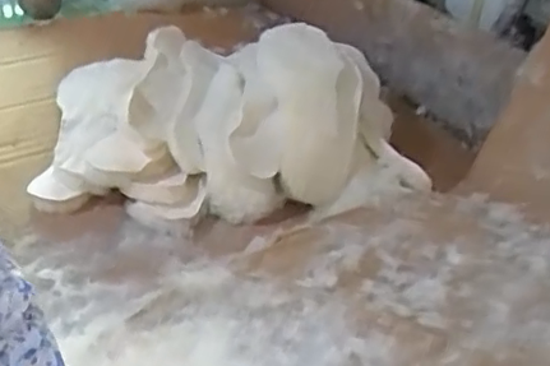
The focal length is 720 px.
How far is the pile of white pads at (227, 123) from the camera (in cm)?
77.7
